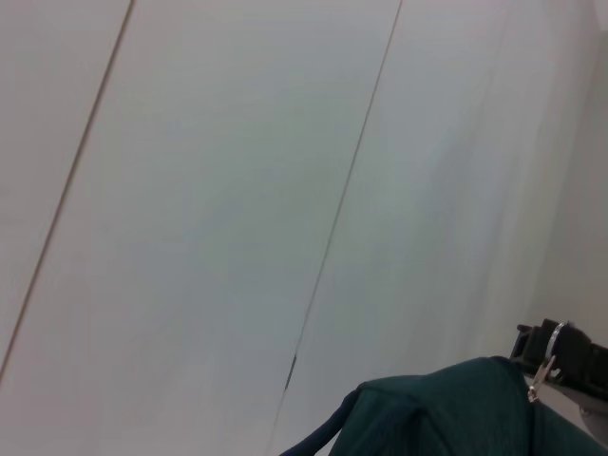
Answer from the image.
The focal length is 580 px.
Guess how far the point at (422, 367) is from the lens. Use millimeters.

1109 millimeters

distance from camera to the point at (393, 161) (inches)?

34.6 inches

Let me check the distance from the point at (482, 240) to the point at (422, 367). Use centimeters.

32.5 centimeters

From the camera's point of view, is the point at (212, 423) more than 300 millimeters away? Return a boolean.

true

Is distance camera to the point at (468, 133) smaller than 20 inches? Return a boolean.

false

